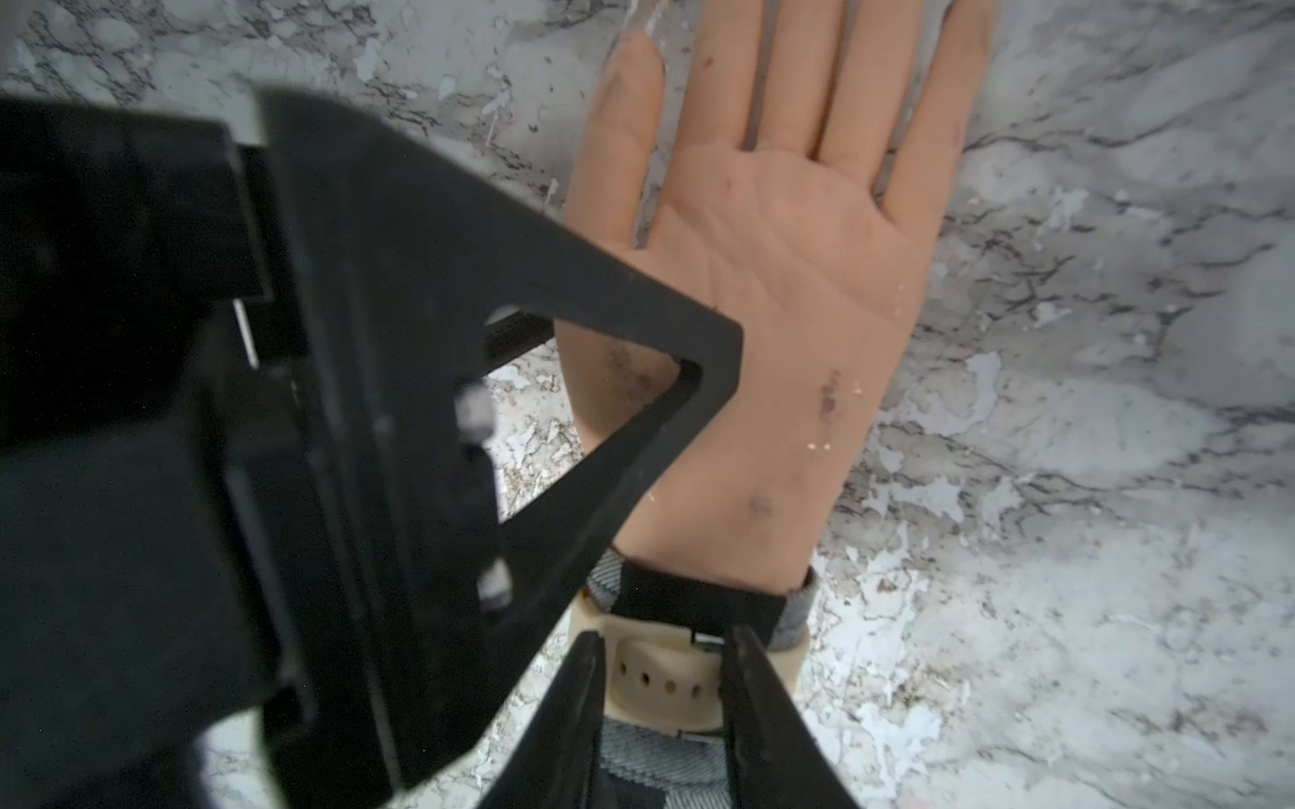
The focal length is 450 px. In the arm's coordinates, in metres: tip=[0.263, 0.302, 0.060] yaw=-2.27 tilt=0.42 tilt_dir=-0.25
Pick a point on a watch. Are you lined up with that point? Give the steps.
Watch: at (651, 704)
Going straight down, the gripper lands at: (685, 551)
Error right in the picture ≈ 0.000 m
Error up in the picture ≈ -0.009 m
Picture right, in the arm's axes = (cos(yaw), sin(yaw)) = (cos(-2.27), sin(-2.27)) = (-0.644, -0.765)
Picture up, in the arm's axes = (-sin(yaw), cos(yaw)) = (0.765, -0.644)
Move = error right * picture right + error up * picture up = 0.000 * (-0.644, -0.765) + (-0.009) * (0.765, -0.644) = (-0.007, 0.006) m
New position = tip + move = (0.263, 0.302) + (-0.007, 0.006) = (0.256, 0.308) m
Length of the move = sqrt((-0.007)^2 + 0.006^2) = 0.009 m
Lined up (within 0.02 m)? 0.009 < 0.02, so yes
